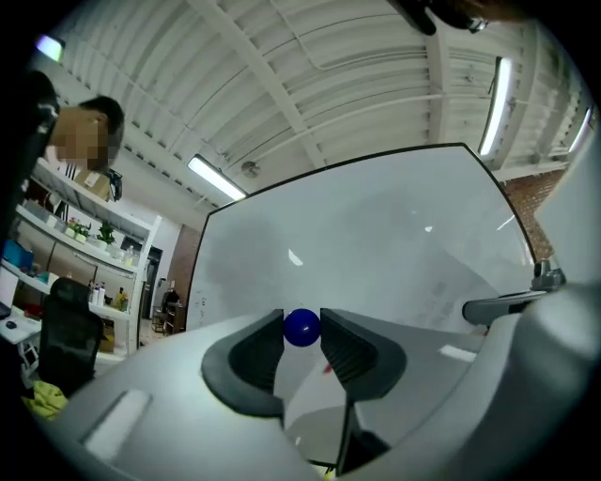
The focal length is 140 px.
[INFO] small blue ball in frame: yep
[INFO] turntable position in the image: not in this picture
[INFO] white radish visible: nope
